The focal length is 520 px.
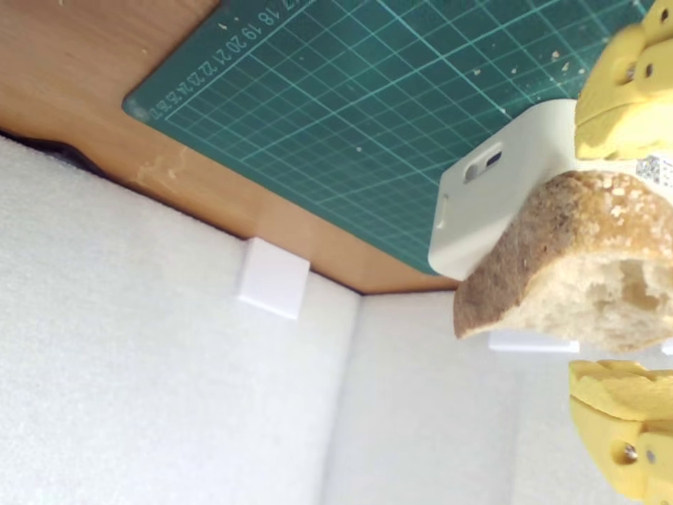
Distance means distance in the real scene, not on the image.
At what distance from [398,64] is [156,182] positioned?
26.9cm

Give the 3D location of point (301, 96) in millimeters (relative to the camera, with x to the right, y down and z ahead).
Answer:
(-19, -86, 290)

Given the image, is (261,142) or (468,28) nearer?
(468,28)

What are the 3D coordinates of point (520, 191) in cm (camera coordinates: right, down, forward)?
(8.4, -2.8, 25.1)

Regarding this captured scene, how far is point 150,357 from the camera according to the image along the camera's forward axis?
1.485 feet

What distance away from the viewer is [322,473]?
55.9 centimetres

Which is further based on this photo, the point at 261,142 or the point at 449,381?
the point at 449,381

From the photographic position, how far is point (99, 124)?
1.215 ft

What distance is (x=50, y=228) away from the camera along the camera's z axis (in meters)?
0.412

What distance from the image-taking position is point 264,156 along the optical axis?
35.9 cm

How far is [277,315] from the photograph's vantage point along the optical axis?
54.1 centimetres

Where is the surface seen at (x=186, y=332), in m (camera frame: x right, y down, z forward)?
(-0.138, 0.073, 0.476)

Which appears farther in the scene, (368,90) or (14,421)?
(14,421)

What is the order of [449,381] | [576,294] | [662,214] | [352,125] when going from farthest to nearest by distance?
1. [449,381]
2. [352,125]
3. [576,294]
4. [662,214]

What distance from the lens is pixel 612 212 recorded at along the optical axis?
18.8cm

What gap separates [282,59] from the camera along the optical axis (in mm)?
264

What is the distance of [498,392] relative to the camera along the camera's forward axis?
462 mm

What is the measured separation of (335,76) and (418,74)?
0.042 metres

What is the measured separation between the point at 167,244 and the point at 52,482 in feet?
0.700

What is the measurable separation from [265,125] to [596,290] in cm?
20.2

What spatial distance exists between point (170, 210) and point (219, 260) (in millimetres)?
67

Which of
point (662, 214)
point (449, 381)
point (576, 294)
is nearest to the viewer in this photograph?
point (662, 214)

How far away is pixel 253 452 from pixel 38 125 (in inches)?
13.68
